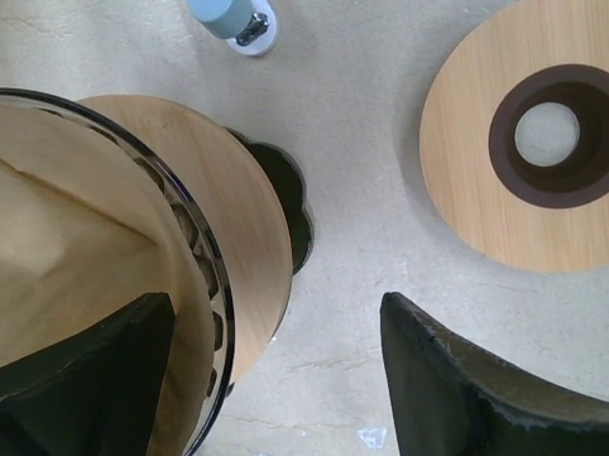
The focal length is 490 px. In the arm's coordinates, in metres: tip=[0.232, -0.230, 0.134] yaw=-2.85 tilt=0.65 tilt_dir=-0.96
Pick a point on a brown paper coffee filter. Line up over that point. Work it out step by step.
Brown paper coffee filter: at (70, 233)
Where the gripper would land: (293, 278)
Offset right in the picture ≈ -0.058 m
Offset up in the picture ≈ 0.023 m
Picture right, in the arm's axes = (cos(yaw), sin(yaw)) = (cos(-2.85), sin(-2.85)) = (-0.958, -0.287)
Picture up, in the arm's axes = (-sin(yaw), cos(yaw)) = (0.287, -0.958)
Move = offset right · picture right + offset up · picture up = -0.058 · (-0.958, -0.287) + 0.023 · (0.287, -0.958) = (0.062, -0.005) m
New position = tip + move = (0.232, -0.230) + (0.062, -0.005) = (0.294, -0.235) m
Distance to move = √(0.062² + (-0.005)²) = 0.062 m
Lined up already (within 0.02 m)? 0.062 ≥ 0.02, so no
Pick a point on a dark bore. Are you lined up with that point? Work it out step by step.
Dark bore: at (603, 105)
Where the gripper would land: (293, 278)
Offset right in the picture ≈ 0.118 m
Offset up in the picture ≈ 0.062 m
Picture right, in the arm's axes = (cos(yaw), sin(yaw)) = (cos(-2.85), sin(-2.85)) = (-0.958, -0.287)
Picture up, in the arm's axes = (-sin(yaw), cos(yaw)) = (0.287, -0.958)
Move = offset right · picture right + offset up · picture up = 0.118 · (-0.958, -0.287) + 0.062 · (0.287, -0.958) = (-0.095, -0.093) m
New position = tip + move = (0.232, -0.230) + (-0.095, -0.093) = (0.137, -0.323) m
Distance to move = √((-0.095)² + (-0.093)²) = 0.133 m
Lined up (within 0.02 m)? 0.133 ≥ 0.02, so no
